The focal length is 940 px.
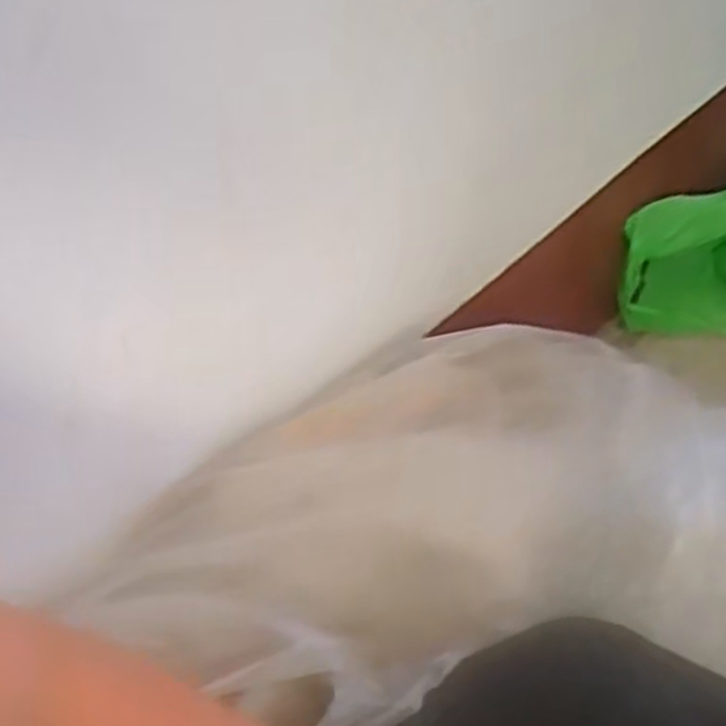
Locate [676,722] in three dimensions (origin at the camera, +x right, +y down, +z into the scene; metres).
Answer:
(0.141, 0.161, 0.405)

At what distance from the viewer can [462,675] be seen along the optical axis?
1.407 ft

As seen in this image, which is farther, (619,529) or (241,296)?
(241,296)

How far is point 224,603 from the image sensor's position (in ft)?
1.436

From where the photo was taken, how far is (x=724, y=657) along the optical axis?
1.543 feet

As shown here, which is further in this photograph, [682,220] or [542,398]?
[682,220]

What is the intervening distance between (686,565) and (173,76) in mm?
336

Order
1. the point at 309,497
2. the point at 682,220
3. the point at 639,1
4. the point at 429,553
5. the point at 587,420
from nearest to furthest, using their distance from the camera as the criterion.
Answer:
the point at 429,553
the point at 309,497
the point at 587,420
the point at 639,1
the point at 682,220

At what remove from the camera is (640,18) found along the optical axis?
0.824 metres

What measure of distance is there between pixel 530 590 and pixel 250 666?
14.6 cm

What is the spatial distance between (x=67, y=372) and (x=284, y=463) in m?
0.142

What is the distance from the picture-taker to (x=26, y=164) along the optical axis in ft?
1.296

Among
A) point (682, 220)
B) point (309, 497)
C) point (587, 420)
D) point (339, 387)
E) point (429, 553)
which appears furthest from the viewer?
point (682, 220)

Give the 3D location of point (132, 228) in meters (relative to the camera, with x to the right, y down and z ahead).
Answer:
(-0.119, -0.066, 0.501)

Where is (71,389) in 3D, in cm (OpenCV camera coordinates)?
(-15.8, 1.6, 51.2)

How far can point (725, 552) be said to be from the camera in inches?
18.32

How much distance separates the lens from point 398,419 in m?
0.605

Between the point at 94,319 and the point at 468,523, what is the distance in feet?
0.735

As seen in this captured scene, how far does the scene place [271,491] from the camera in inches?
21.09

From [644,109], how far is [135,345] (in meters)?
0.570

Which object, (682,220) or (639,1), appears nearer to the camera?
(639,1)

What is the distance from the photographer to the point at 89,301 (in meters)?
0.495

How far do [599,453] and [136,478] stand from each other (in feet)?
0.911
